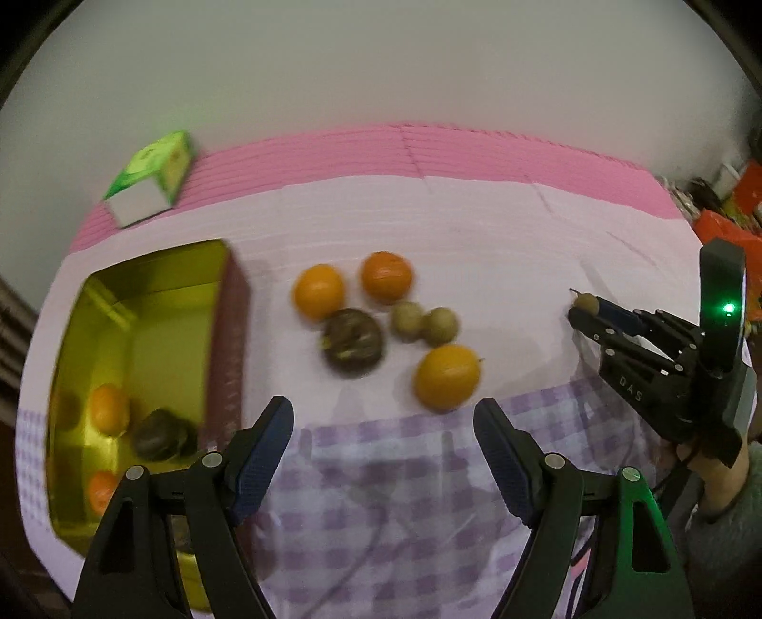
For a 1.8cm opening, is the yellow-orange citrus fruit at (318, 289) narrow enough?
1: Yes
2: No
2
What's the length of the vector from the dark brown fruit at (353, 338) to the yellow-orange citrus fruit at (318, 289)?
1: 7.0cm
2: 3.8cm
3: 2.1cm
2
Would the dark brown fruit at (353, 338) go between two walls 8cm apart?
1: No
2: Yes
2
